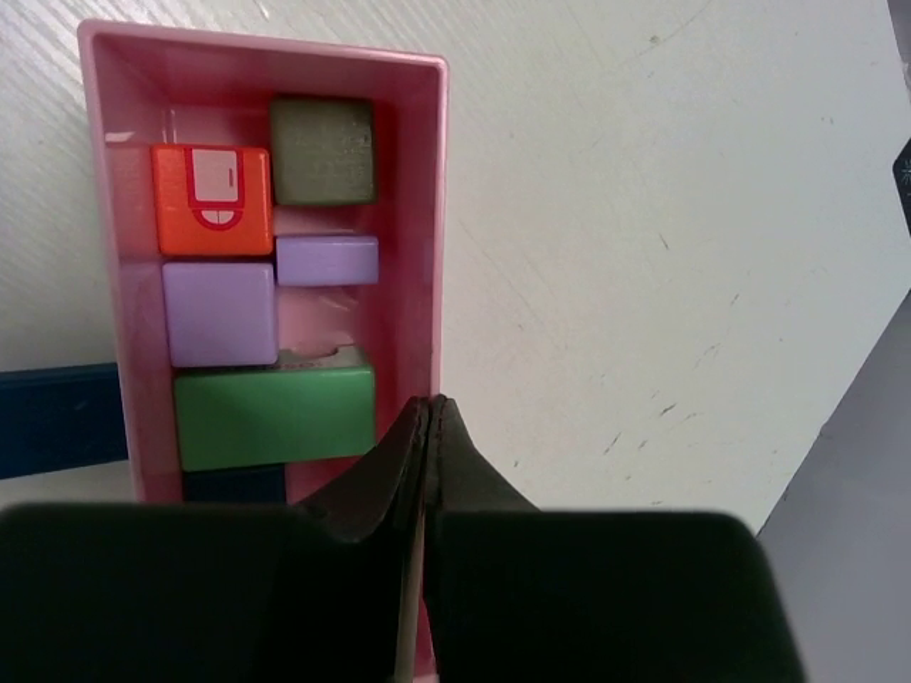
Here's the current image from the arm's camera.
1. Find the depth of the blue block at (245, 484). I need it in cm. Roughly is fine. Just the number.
17
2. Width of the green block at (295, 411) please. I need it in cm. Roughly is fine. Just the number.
3
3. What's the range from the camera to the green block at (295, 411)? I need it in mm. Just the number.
163
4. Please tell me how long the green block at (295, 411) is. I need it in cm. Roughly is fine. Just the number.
5
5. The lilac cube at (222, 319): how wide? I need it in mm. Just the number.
27
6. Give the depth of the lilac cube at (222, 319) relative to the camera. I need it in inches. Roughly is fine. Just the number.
6
